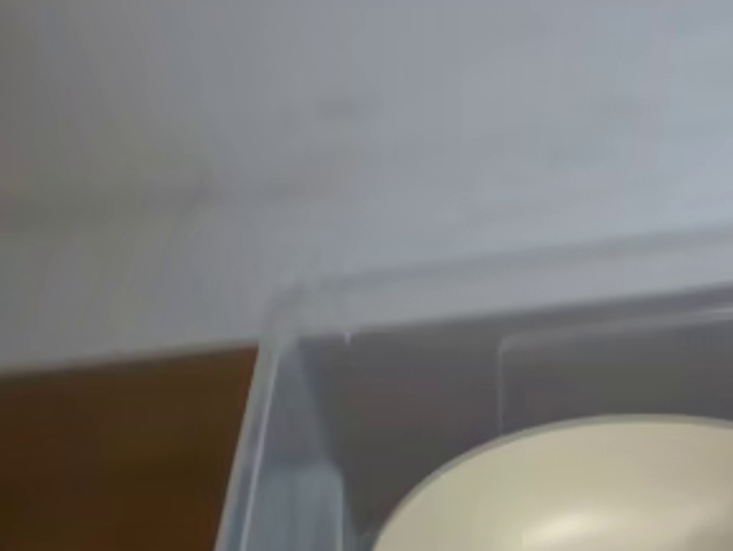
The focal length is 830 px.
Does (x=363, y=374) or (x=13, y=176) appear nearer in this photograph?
(x=363, y=374)

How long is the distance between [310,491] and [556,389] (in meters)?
0.14

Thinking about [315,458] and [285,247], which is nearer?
[315,458]

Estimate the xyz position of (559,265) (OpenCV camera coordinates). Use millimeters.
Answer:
(85, -4, 364)

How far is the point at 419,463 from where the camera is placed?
15.63 inches

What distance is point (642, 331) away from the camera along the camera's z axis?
1.223ft

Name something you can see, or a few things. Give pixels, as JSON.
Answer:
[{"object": "clear wall", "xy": [287, 531]}]

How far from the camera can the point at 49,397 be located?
2.017 feet

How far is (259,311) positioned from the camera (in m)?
0.64

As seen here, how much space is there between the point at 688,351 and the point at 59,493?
1.197ft

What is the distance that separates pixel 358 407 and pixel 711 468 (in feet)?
0.51

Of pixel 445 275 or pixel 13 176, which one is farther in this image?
pixel 13 176

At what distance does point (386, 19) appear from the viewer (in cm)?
55.4

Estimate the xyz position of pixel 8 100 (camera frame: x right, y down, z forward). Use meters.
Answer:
(-0.254, -0.124, 0.586)

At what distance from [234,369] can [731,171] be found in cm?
38.5

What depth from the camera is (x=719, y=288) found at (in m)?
0.37

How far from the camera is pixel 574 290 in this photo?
36.7 centimetres

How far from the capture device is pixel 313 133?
0.58 meters
